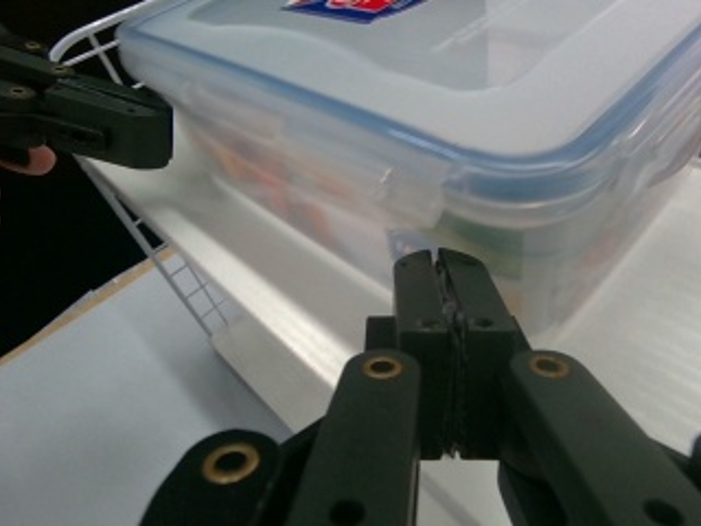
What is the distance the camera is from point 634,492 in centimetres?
4.5

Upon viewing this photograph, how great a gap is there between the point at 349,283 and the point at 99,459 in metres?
0.32

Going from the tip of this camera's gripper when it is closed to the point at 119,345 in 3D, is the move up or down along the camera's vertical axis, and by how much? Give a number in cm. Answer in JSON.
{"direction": "down", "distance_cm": 6.9}

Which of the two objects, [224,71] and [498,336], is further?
[224,71]

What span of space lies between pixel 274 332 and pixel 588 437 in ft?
0.37

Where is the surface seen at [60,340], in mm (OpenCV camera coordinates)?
(-275, 74, 478)

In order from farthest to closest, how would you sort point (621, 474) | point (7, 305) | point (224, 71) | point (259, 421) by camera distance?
1. point (7, 305)
2. point (259, 421)
3. point (224, 71)
4. point (621, 474)

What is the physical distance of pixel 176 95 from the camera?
0.613 feet

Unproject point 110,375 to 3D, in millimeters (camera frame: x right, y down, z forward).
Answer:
(-206, 98, 431)

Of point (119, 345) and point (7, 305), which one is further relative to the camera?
point (7, 305)

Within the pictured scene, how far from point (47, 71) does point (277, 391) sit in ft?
0.80

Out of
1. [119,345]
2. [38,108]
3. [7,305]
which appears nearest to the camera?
[38,108]

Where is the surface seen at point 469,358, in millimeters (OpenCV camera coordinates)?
(19, 15, 73)

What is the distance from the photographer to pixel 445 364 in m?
0.08

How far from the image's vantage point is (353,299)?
15.9 centimetres

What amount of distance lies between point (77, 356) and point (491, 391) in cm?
47.5

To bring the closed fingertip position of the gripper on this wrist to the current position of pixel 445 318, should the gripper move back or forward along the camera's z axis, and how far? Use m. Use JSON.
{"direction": "back", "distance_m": 0.031}

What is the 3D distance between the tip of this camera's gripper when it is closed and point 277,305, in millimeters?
68

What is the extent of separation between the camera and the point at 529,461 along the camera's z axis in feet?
0.21

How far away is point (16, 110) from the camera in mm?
186

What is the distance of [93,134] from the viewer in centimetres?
18.9

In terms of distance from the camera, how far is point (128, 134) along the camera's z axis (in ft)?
0.62

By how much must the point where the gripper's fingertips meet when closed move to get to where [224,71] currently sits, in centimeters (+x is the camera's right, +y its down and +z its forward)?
(-5.9, -6.7, 4.3)

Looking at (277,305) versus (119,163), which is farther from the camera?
(119,163)

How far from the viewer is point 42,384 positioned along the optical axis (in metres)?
0.45

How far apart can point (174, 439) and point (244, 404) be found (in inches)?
2.23

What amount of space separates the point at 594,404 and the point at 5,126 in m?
0.21
